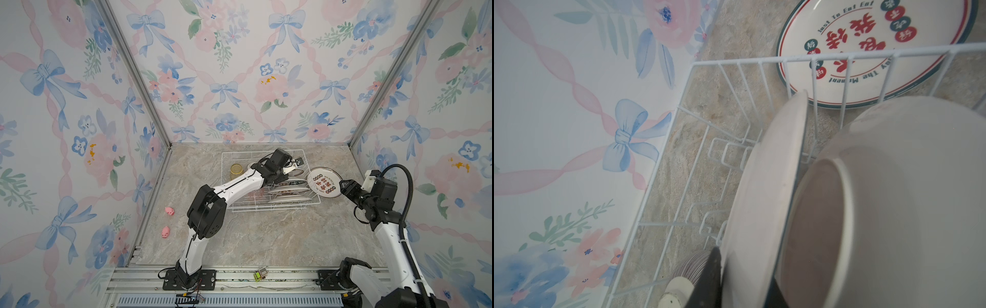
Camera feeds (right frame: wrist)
Query: From this vantage point, how far off is the ribbed bowl located at 691,266, in inches? Answer in JSON.
Result: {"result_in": 8.6}
Query: From this vantage point, how far off is the point at 833,106, in inches? Answer in JSON.
Result: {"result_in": 8.5}
Query: From this vantage point, how far off is the point at 636,106, in inches? Answer in JSON.
Result: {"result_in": 14.2}
Query: From this vantage point, how far off is the point at 913,92, in inches? Answer in JSON.
Result: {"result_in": 7.5}
Query: From this vantage point, how far off is the point at 765,35, in inches? Answer in JSON.
Result: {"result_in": 12.5}
Query: From this vantage point, how far off is the point at 776,38, in inches? Answer in JSON.
Result: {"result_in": 11.9}
Query: Estimate depth: the point at 788,83. (Unit: inches) Answer in JSON.
Result: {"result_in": 7.4}
